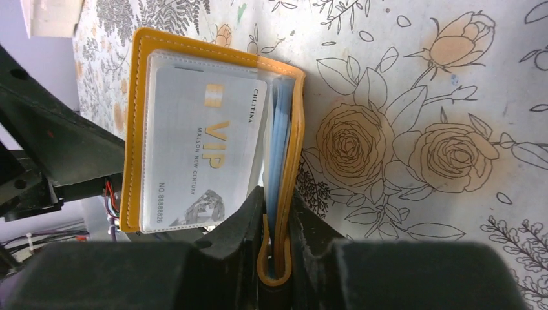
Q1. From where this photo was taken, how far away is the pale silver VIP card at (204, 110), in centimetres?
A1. Estimated at 13.6 centimetres.

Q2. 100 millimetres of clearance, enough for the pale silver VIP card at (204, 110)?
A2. yes

